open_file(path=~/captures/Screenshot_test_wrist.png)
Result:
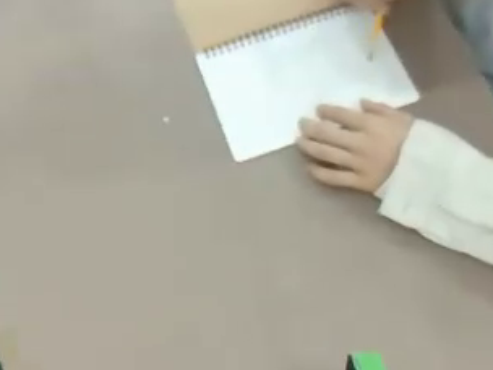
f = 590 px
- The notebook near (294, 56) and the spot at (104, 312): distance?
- Estimated: 13.4 inches.
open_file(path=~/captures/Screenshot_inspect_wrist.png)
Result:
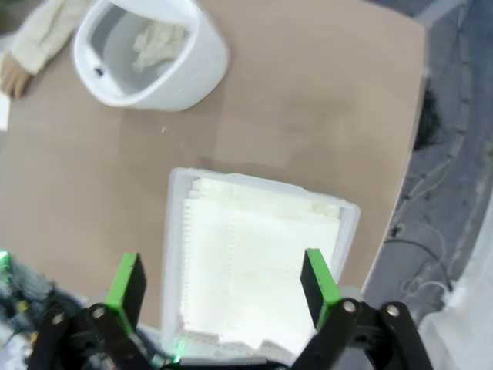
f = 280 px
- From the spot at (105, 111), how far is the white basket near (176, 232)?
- approx 8.6 inches
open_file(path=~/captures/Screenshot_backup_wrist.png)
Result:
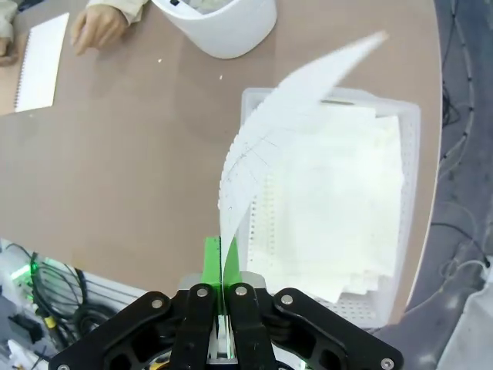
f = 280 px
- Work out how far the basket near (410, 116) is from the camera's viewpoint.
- Around 11.5 inches.
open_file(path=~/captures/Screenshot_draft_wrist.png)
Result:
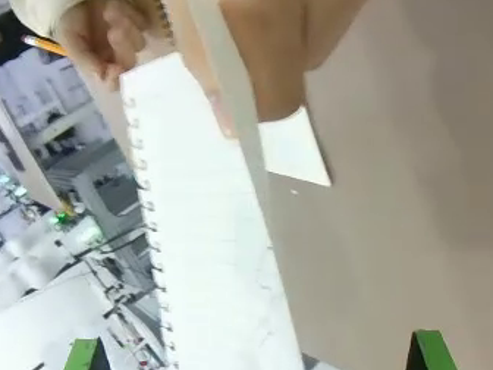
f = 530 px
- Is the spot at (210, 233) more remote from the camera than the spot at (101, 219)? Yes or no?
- No.
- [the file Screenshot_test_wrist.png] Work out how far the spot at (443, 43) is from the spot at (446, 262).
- Approximately 10.0 inches.
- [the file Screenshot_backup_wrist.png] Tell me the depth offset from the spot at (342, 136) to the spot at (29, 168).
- by 5.4 inches
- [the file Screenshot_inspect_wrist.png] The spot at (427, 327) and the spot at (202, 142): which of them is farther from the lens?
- The spot at (427, 327) is farther.
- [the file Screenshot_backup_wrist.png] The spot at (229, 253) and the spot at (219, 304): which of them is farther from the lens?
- The farther one is the spot at (229, 253).
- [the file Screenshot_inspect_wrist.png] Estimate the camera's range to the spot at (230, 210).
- About 13.6 inches.
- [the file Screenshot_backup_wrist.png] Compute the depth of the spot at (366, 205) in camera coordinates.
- Estimated at 13.2 inches.
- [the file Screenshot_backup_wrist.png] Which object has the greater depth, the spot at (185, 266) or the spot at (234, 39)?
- The spot at (185, 266), I'd say.
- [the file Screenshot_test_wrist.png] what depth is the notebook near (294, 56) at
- It's roughly 25.3 inches from the lens.
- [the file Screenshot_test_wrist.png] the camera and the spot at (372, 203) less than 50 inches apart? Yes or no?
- Yes.
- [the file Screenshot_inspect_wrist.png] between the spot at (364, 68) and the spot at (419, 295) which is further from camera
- The spot at (419, 295).
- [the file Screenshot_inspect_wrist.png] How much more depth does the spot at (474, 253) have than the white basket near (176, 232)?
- By about 30.8 inches.
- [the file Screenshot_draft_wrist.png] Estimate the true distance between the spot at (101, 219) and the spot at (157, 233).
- Straight line: 80.8 inches.
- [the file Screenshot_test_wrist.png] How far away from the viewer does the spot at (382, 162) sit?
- It's roughly 21.3 inches from the lens.
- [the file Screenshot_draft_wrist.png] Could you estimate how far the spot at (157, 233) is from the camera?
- I'd estimate 7.6 inches.
